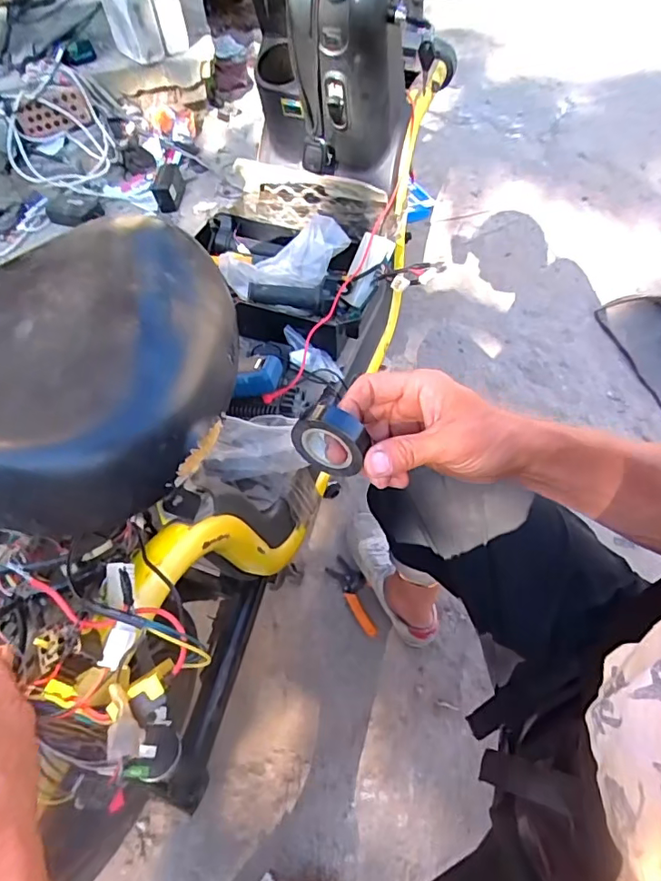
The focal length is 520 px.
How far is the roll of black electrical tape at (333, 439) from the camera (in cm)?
36.5
